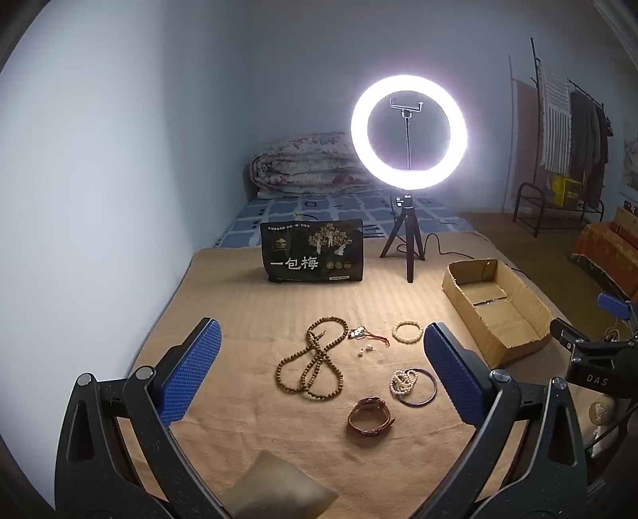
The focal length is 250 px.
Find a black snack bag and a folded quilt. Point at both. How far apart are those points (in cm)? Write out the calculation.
Black snack bag: pixel (313, 252), depth ~ 57.1 cm
Folded quilt: pixel (307, 164), depth ~ 123.7 cm
Offset across the image ~ 46.4 cm
Depth offset = 123.7 - 57.1 = 66.6 cm
Total distance = sqrt(offset across the image**2 + depth offset**2) = sqrt(46.4**2 + 66.6**2) = 81.2 cm
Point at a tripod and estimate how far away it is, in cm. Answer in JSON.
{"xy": [409, 136], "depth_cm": 47.1}
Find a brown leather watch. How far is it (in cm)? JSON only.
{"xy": [369, 415], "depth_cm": 28.8}
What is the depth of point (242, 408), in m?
0.304
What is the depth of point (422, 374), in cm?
33.8
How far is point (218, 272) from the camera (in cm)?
64.0
